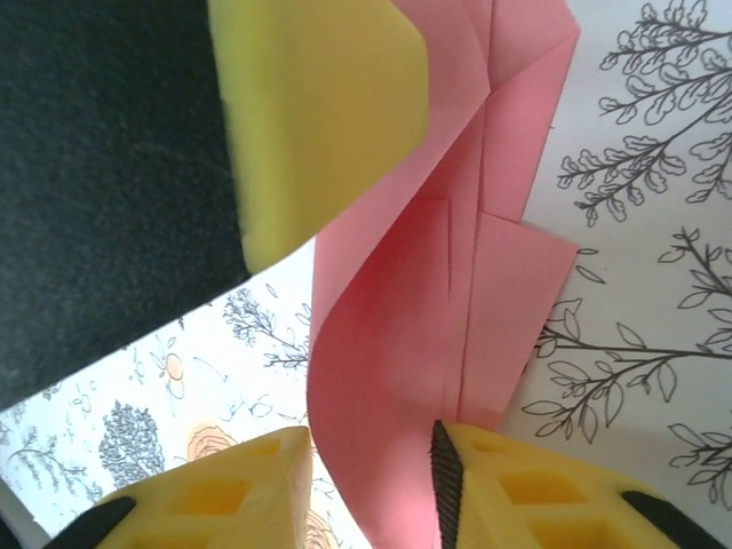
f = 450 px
> need to line the fingers up with the paper located at column 420, row 277, which way, left or right?
The paper located at column 420, row 277? right.
> After going 40 mm forward, am I still short of the paper located at column 420, row 277? Reply YES or NO.
NO
